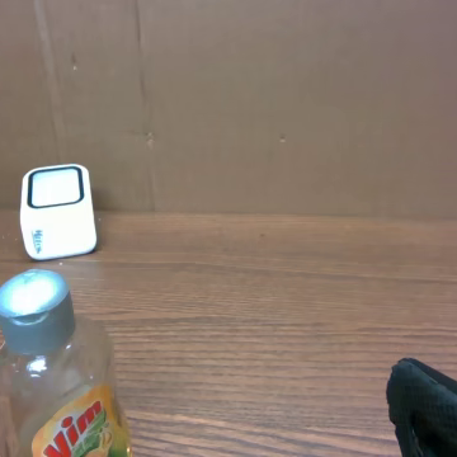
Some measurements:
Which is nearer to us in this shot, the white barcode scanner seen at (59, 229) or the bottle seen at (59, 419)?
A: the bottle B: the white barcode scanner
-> A
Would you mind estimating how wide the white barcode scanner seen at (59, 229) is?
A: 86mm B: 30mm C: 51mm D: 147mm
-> A
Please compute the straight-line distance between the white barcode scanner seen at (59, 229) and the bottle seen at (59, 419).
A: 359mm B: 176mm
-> A
